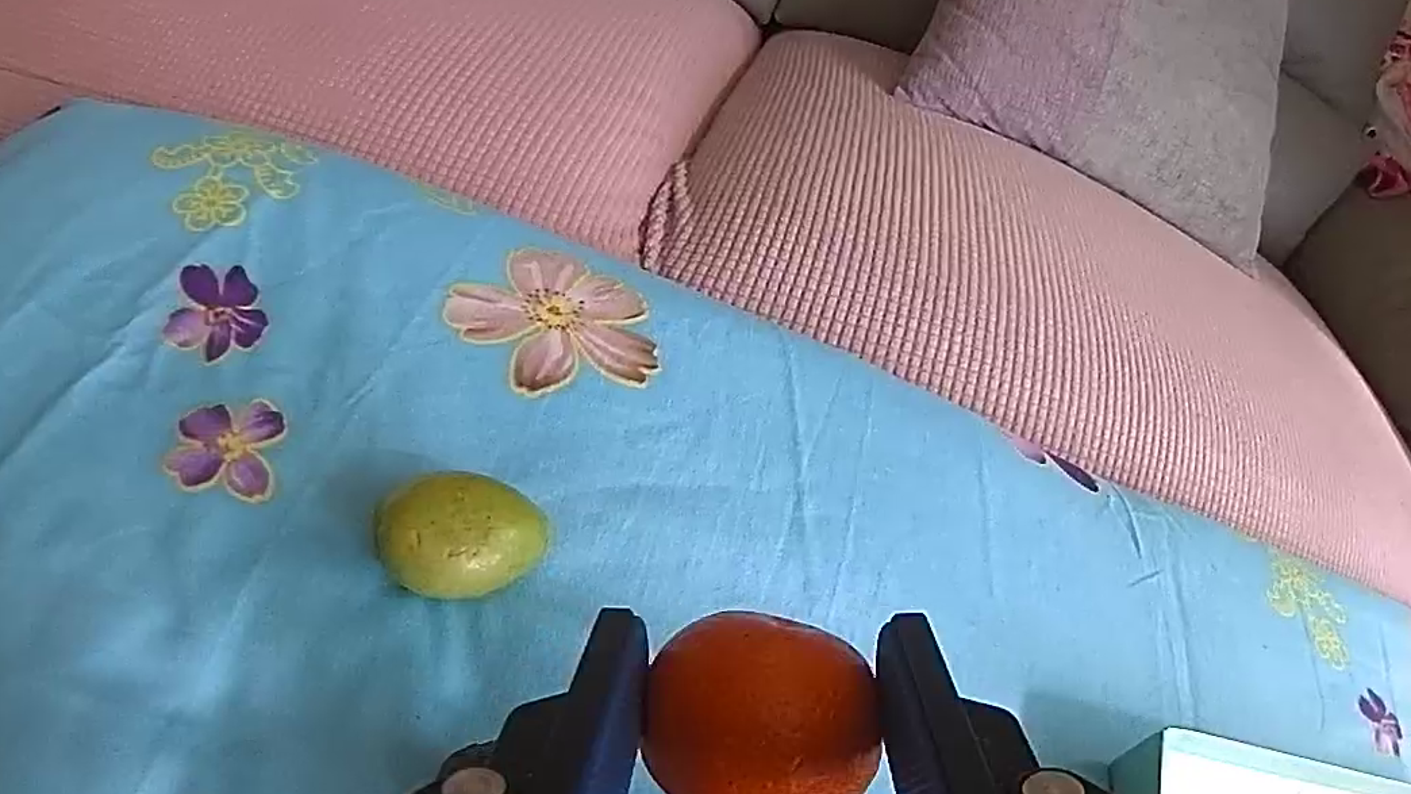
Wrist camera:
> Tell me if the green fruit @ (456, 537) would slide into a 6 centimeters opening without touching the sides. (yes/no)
Yes.
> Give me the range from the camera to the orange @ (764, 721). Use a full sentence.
From where the picture was taken, the orange @ (764, 721) is about 10.6 centimeters away.
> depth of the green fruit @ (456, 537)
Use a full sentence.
From the lens, the green fruit @ (456, 537) is about 22.3 centimeters away.
